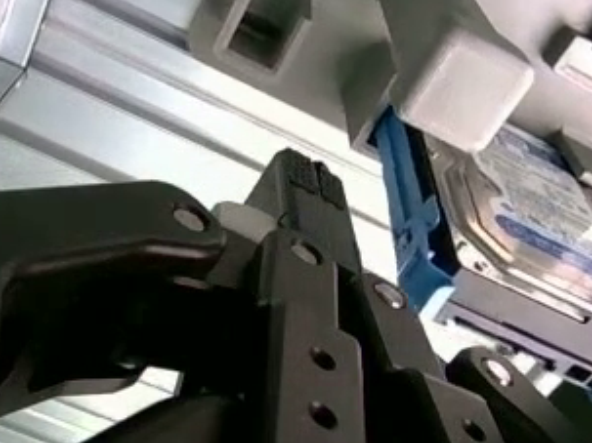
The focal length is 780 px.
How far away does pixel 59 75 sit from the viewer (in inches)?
14.05

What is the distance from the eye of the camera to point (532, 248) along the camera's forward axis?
253 mm

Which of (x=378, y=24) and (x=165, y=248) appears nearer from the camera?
(x=165, y=248)

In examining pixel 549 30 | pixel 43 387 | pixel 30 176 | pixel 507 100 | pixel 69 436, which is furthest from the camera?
pixel 69 436

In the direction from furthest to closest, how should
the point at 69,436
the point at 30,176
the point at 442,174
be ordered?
the point at 69,436 → the point at 30,176 → the point at 442,174

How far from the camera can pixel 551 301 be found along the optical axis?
9.17 inches

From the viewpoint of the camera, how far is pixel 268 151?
378mm

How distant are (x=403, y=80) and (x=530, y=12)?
0.489 feet

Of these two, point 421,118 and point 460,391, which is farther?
point 421,118

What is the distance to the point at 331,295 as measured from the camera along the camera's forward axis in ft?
0.382

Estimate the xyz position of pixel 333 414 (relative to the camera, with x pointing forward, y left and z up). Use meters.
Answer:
(0.086, -0.004, -0.022)

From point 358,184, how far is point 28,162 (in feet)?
0.541

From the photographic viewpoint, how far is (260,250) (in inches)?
4.88

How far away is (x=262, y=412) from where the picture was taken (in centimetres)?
8.2

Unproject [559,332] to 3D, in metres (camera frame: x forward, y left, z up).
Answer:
(0.238, -0.080, -0.034)

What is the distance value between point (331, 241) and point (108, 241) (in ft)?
0.162

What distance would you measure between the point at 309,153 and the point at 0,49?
0.490 ft

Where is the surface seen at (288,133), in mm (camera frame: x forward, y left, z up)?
(374, 4, 42)

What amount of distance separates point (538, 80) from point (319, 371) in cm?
29.1

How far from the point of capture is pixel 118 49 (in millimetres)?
351

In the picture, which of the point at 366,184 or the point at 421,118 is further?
the point at 366,184

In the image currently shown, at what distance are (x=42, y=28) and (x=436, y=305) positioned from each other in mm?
226

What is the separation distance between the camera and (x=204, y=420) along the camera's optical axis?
86 millimetres
